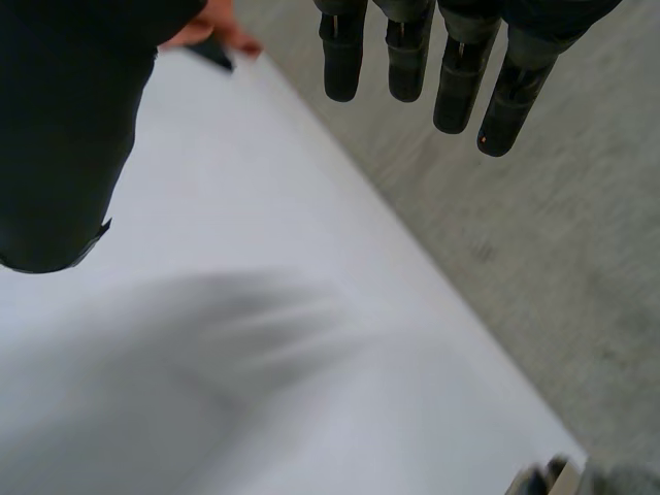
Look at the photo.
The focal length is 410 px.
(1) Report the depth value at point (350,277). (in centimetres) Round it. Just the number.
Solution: 39
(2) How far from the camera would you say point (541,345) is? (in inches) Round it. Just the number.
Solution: 23
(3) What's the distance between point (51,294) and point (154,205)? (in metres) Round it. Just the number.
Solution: 0.10
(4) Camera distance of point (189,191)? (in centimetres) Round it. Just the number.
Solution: 30
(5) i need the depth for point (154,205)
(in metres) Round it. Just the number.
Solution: 0.26
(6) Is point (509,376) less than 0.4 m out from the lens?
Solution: no
